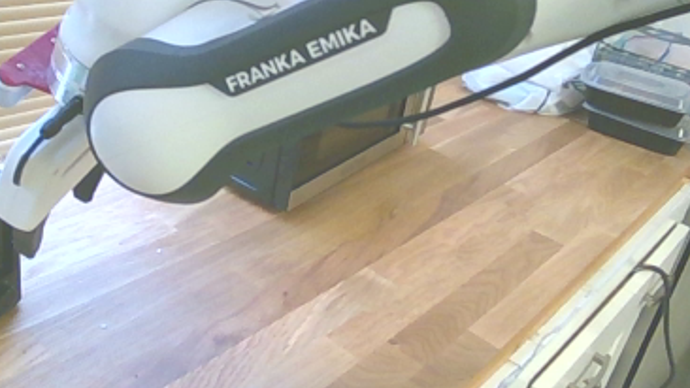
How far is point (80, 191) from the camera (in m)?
0.71
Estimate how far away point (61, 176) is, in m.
0.55
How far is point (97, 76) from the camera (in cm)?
42.2
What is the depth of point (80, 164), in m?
0.58
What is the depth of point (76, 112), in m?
0.53
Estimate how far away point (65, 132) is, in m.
0.54
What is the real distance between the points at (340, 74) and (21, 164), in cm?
24.9
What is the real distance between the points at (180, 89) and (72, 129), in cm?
17.9
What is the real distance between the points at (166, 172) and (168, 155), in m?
0.01
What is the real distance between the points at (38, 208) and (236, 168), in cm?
19.9
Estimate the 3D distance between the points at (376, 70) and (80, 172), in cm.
31.6
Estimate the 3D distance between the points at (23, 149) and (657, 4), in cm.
37.9
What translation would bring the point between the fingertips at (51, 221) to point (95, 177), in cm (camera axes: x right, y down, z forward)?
3.8, -3.9, 0.8
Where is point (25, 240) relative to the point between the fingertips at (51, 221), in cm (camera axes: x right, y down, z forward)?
-0.6, 0.9, -5.7
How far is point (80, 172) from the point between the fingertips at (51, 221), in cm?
12.0
